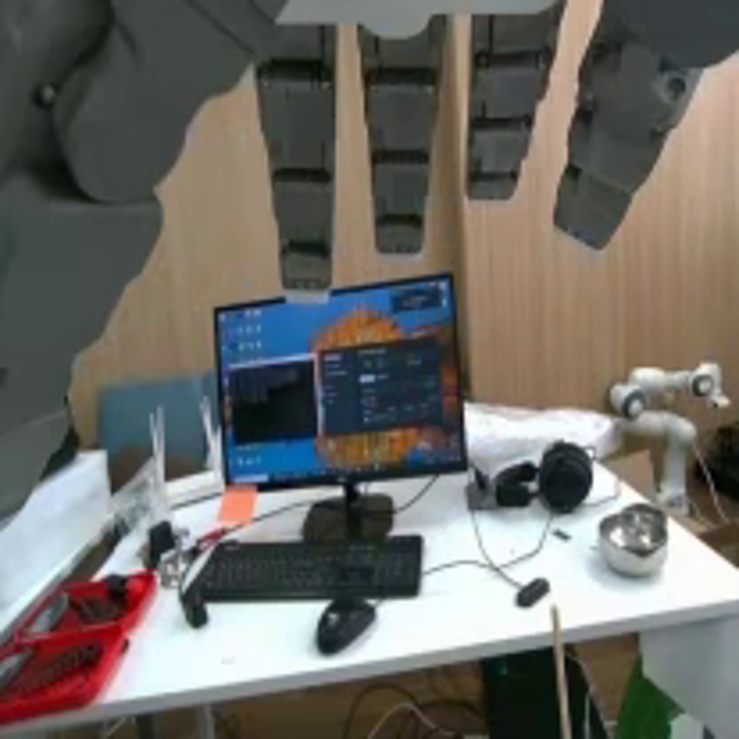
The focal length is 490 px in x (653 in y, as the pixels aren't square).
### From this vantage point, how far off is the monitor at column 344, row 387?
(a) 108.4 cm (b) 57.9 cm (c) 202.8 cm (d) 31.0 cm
(a)

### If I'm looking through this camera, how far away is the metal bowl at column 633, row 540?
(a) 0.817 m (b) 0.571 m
(a)

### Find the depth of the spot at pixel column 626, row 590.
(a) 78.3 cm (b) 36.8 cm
(a)

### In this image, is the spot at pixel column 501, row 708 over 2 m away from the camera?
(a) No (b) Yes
(a)

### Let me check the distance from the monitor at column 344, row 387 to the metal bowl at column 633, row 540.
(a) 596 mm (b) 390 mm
(a)

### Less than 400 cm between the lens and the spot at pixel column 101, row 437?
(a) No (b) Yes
(b)

